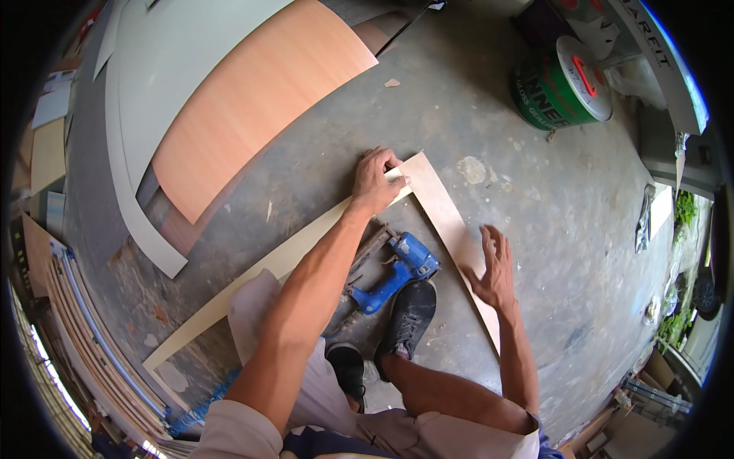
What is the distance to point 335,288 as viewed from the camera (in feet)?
1.053

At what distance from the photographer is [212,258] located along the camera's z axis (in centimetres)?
51.6

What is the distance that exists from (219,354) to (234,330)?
44.9 cm

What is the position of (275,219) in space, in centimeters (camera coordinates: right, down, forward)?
(-20.5, -5.0, 49.3)

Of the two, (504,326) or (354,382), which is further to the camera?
(354,382)

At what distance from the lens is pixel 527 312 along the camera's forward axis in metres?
0.545

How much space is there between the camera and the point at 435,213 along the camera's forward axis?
0.463m

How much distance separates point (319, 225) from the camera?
1.516ft

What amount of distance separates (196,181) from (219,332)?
0.443 metres

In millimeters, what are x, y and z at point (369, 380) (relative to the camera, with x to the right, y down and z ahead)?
(2, 403, 607)

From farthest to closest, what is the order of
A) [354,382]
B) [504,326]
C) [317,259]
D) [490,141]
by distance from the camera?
[354,382] → [490,141] → [504,326] → [317,259]

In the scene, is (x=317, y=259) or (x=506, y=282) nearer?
(x=317, y=259)

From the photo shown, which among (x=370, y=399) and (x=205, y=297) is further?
(x=370, y=399)

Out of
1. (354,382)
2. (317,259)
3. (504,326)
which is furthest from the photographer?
(354,382)

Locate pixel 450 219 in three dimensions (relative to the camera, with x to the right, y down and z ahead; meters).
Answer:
(0.166, -0.048, 0.462)

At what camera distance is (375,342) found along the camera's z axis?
1.844 feet

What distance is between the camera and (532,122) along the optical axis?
413mm

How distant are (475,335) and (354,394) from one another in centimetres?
35.4

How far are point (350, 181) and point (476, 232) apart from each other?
297 mm

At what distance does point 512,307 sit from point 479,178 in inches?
10.87

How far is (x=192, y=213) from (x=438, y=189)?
0.536m

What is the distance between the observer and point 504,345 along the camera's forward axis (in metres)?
0.366

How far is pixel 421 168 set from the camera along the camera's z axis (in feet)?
1.442
